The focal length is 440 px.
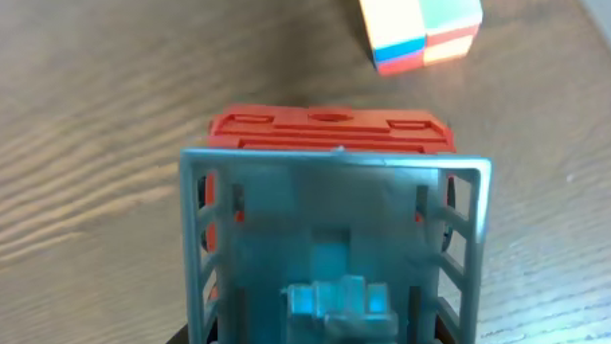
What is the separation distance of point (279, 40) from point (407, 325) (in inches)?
8.53

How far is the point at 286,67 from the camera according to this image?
0.855ft

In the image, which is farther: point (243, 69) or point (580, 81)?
point (243, 69)

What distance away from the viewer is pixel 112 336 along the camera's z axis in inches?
11.08

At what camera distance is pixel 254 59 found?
26.5cm

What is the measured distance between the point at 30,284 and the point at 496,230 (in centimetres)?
30.2

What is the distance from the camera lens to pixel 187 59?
0.904 ft

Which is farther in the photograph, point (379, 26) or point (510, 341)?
point (510, 341)

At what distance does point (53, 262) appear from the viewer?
293 mm

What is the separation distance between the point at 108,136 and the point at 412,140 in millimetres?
258

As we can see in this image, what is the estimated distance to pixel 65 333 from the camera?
0.29 m

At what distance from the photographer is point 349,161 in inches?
2.52

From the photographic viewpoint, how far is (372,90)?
0.25m

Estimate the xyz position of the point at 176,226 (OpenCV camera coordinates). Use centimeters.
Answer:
(-8.1, 3.4, 27.4)

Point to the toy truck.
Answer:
(331, 124)

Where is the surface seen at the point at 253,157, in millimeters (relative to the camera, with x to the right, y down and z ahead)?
(-8, -2, 65)

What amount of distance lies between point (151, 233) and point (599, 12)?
0.28 metres

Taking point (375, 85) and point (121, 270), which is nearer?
point (375, 85)
